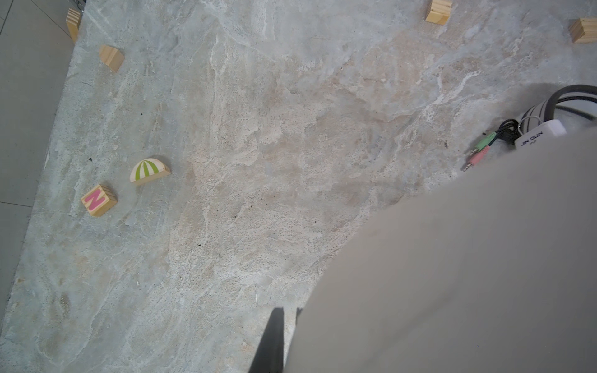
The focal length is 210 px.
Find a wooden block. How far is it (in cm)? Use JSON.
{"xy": [98, 201], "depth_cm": 28.2}
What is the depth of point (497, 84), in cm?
31.7
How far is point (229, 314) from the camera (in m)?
0.26
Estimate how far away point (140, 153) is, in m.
0.31
